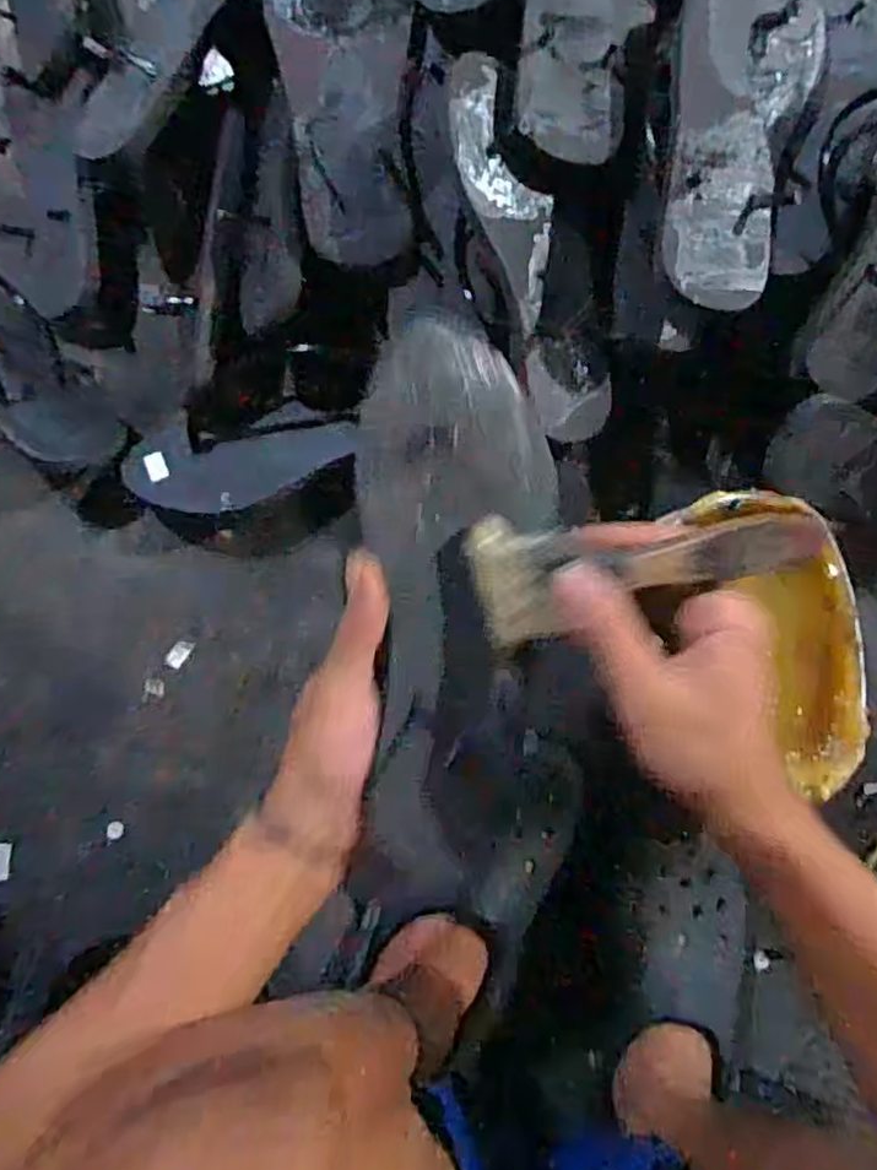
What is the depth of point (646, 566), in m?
0.311
